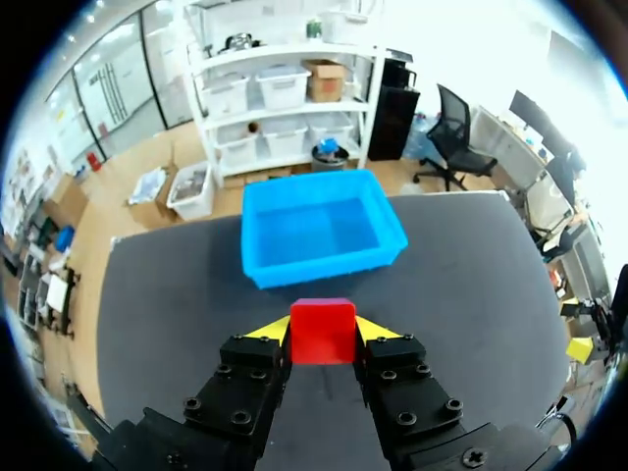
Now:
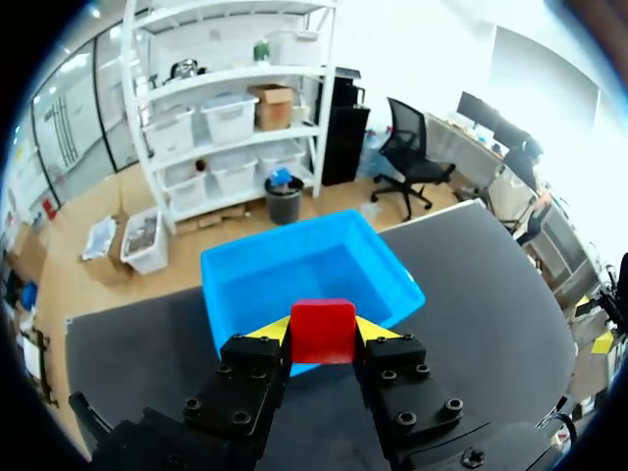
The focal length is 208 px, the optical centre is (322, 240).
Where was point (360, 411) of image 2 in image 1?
hidden
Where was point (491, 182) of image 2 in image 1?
[531, 185]
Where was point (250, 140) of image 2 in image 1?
[301, 109]
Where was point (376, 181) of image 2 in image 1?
[421, 163]
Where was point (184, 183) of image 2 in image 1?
[236, 142]
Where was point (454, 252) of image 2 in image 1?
[462, 229]
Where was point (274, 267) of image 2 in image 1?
[300, 207]
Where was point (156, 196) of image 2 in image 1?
[207, 152]
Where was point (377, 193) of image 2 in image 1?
[419, 175]
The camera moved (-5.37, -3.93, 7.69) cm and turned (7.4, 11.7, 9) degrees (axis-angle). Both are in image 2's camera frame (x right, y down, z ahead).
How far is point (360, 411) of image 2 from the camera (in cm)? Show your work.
In image 1: hidden, so can't triangulate
Depth by eye ≈ 18.2 cm
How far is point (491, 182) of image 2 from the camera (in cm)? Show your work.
In image 1: (531, 185)
Lens distortion: too large to triangulate
Depth by eye ≈ 125.3 cm
